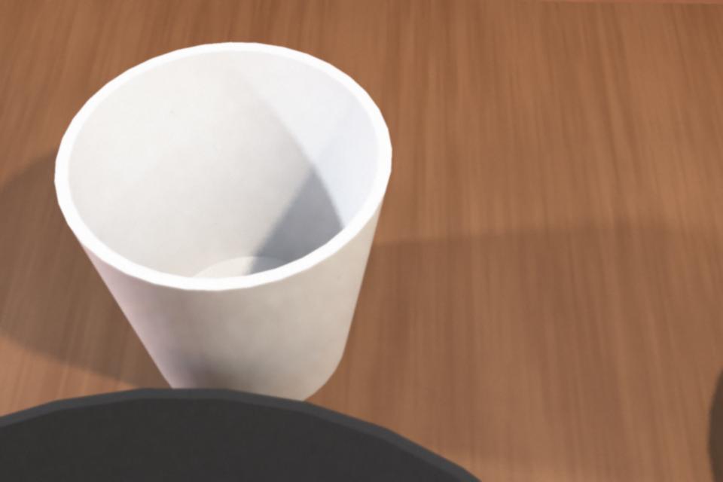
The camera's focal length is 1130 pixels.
depth of point column 111, row 433 = 28.3 cm
point column 205, row 456 depth from viewpoint = 28.6 cm
distance from camera to the cup at column 230, row 206 = 34.6 cm
point column 217, row 181 distance to camera = 33.8 cm
point column 713, row 230 behind point column 147, row 294 (depth) = 10.3 cm
depth at point column 115, row 386 = 33.5 cm
depth to point column 319, row 241 = 34.4 cm
d(the cup at column 230, row 206, point column 115, row 386) = 6.4 cm
